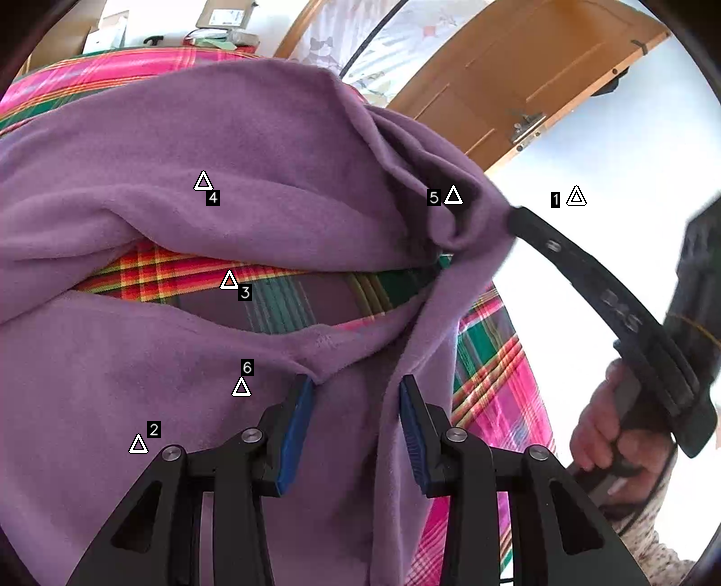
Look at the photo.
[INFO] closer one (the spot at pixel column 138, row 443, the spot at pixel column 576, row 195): the spot at pixel column 138, row 443
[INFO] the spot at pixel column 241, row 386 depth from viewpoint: 11.4 centimeters
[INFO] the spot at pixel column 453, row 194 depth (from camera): 16.5 centimeters
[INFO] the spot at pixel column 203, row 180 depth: 12.3 centimeters
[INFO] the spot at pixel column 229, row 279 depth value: 13.7 centimeters
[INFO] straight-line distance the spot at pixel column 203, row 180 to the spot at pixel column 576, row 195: 126.8 centimeters
